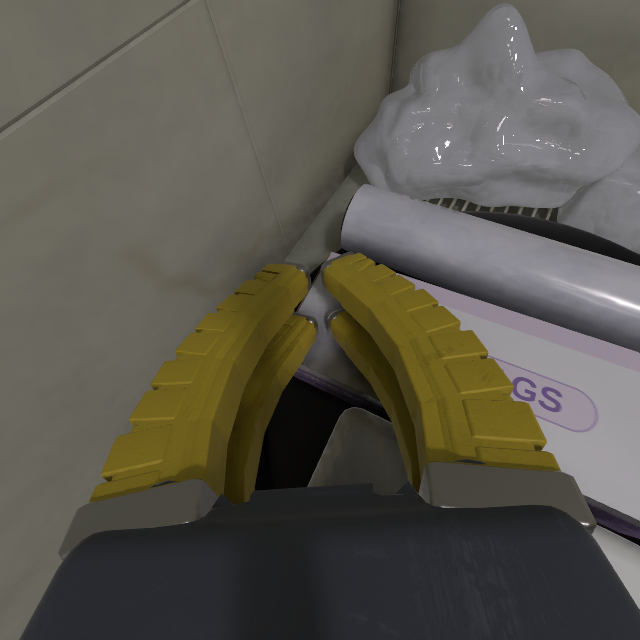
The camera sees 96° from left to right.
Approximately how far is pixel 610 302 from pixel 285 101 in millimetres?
232

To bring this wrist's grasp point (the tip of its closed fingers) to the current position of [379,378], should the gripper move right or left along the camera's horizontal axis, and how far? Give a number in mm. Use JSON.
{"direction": "right", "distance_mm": 24}

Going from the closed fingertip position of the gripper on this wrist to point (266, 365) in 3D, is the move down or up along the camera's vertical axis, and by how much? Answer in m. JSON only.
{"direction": "down", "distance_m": 0.031}

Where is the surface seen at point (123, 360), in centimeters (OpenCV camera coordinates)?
(-12.2, 2.5, 17.7)

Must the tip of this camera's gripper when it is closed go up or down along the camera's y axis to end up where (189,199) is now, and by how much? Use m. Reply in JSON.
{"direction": "up", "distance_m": 0.060}

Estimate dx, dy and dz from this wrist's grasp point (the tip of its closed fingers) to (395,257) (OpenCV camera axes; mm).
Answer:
(51, -31, 45)

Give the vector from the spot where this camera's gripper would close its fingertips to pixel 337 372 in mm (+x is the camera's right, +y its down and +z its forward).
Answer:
(9, 38, 4)

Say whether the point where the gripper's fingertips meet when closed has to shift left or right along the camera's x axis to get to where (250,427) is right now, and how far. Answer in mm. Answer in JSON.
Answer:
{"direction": "left", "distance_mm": 25}

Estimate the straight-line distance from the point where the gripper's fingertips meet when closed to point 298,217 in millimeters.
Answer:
164

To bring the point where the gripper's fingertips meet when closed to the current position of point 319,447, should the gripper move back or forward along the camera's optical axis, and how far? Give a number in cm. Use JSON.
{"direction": "forward", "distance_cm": 4.4}

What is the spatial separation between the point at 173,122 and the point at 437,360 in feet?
0.54

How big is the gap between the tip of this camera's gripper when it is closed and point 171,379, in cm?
8.2

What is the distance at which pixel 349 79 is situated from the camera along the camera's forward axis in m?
0.25

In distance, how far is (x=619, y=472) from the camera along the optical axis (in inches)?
4.70

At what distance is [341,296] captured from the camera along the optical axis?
12.0 centimetres

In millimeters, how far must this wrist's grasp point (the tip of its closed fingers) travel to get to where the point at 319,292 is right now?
26

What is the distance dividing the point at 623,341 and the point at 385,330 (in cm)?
15.5

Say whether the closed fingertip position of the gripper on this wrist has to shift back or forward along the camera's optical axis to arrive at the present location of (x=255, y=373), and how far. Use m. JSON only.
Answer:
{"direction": "back", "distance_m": 0.024}

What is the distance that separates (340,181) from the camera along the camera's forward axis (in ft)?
1.07

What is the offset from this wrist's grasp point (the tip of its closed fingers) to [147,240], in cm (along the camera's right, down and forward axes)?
(-9.5, -3.3, 1.0)
